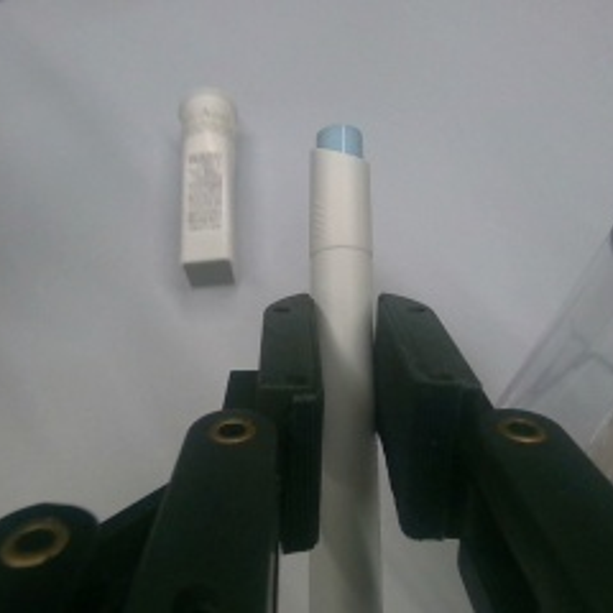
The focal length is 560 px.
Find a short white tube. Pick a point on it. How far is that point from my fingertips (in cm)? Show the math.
Where the fingertips would meet: pixel (330, 338), depth ≈ 11.2 cm
Short white tube: pixel (205, 192), depth ≈ 21.6 cm
Ahead = object depth - fingertip depth = 21.6 - 11.2 = 10.4 cm
Right of the fingertips ≈ -4.0 cm
Down from the fingertips ≈ -5.1 cm
Total distance = √(ahead² + right² + down²) = √(10.4² + (-4.0)² + (-5.1)²) = 12.3 cm
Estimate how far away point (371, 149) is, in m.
0.256
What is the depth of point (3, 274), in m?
0.224
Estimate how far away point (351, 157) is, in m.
0.098
